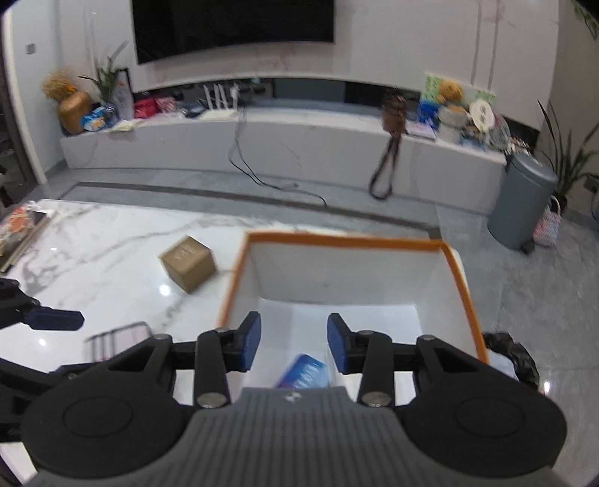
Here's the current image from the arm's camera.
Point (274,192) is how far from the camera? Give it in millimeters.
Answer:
In camera coordinates, point (274,192) has a depth of 1300 millimeters.
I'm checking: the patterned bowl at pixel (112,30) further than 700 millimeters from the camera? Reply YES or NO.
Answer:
I can't tell, because I don't see any patterned bowl.
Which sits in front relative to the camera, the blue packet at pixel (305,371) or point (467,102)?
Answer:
In the comparison between the blue packet at pixel (305,371) and point (467,102), the closer to the camera is the blue packet at pixel (305,371).
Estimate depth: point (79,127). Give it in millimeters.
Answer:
From the lens, point (79,127) is about 1519 millimeters away.
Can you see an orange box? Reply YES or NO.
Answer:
YES
